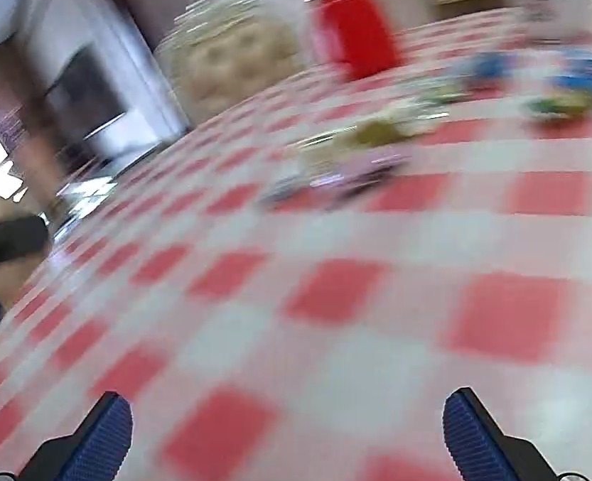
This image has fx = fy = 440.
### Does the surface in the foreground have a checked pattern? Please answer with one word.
Yes

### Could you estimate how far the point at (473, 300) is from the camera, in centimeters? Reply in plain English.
I'd estimate 21.4 cm.

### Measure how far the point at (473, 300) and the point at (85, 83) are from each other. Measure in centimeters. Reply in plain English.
I get 414.5 cm.

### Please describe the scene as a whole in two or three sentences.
The photo is a blurry, tilted view across a table covered with a red-and-white checked cloth. Several small, colourful items lie on the table, with a bright red object standing farther back. A tufted, cream-coloured chair back is visible behind the table, and the tips of the gripper appear at the lower edge.

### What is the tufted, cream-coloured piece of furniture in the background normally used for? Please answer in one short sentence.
It is normally used for sitting on.

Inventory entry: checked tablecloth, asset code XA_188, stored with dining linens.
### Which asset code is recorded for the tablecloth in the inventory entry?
Asset code XA_188

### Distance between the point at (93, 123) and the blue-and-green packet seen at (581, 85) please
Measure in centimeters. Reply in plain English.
~445.9 cm

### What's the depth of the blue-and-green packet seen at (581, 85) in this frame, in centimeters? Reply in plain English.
Somewhere near 32.8 cm.

